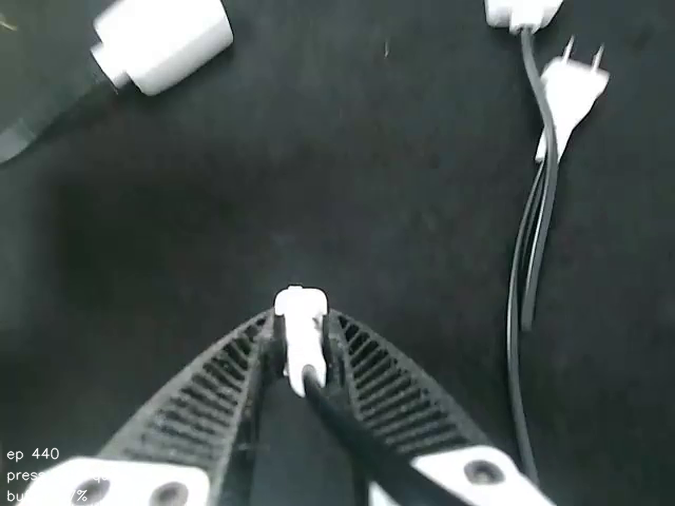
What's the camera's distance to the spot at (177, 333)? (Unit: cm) 18.6 cm.
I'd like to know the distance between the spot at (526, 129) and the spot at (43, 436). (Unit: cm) 22.1 cm.
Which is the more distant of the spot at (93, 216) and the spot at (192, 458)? The spot at (93, 216).
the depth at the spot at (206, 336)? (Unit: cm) 18.5 cm.
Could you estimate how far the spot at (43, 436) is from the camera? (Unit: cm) 18.3 cm.
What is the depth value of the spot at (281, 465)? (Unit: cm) 17.8 cm.
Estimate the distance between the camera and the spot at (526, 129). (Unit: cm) 18.9 cm.
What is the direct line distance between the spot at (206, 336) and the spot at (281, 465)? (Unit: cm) 5.5 cm.
